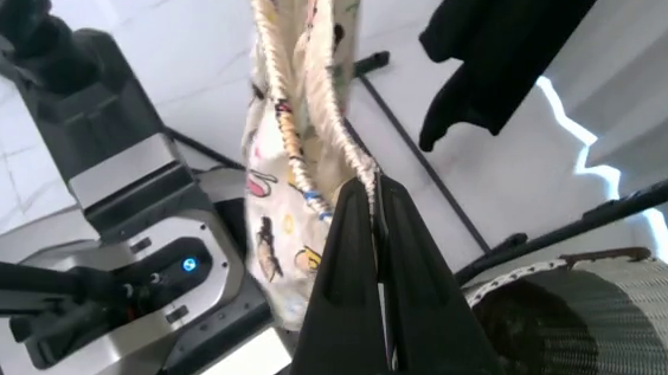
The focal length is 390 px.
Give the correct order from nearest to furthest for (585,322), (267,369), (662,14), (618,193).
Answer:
(267,369) → (585,322) → (662,14) → (618,193)

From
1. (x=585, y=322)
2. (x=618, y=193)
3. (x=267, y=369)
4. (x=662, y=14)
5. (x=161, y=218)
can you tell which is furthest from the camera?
(x=618, y=193)

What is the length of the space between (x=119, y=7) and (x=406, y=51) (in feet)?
3.06

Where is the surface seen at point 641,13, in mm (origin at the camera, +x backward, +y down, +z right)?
(-1065, -487, 861)

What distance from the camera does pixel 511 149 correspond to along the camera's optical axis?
1.23 m

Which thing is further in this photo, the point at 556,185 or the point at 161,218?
the point at 556,185

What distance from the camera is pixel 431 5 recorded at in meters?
1.42

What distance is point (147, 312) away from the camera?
18.92 inches

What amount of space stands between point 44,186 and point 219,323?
76.7 cm

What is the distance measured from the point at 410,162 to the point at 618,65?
2.337 ft

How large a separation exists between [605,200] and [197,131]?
1272 mm

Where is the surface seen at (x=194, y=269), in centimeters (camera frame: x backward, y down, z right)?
(-50.6, 10.8, -18.3)

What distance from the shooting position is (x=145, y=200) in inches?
20.63

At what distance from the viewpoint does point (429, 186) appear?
114.0cm

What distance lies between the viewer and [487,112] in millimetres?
753

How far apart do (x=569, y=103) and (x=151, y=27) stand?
55.11 inches

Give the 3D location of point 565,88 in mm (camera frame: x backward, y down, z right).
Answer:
(-1335, -348, 811)

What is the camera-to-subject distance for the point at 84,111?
54.0 centimetres

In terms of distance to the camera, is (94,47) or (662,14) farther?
(662,14)

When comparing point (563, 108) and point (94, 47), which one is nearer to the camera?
point (94, 47)

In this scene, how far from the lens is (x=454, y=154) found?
119.3 centimetres

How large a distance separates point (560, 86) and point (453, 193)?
1.998 ft

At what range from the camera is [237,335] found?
1.578ft
